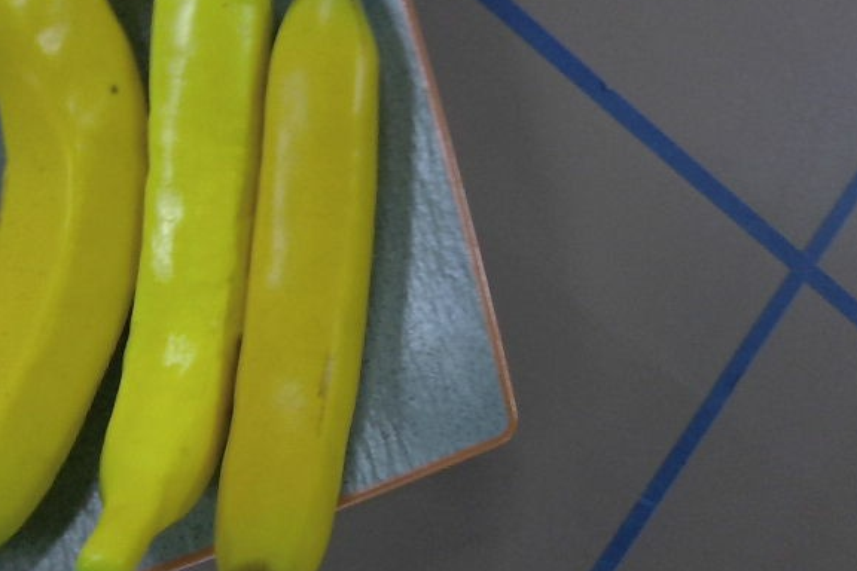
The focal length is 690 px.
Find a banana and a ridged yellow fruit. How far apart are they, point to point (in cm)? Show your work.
Banana: pixel (55, 289), depth ~ 19.5 cm
Ridged yellow fruit: pixel (310, 266), depth ~ 20.8 cm
Gap across the image ~ 6.9 cm
Depth gap = 20.8 - 19.5 = 1.3 cm
Straight-line distance = sqrt(gap across the image**2 + depth gap**2) = sqrt(6.9**2 + 1.3**2) = 7.0 cm
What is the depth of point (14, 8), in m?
0.189
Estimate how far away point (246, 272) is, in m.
0.212
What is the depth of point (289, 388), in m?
0.205
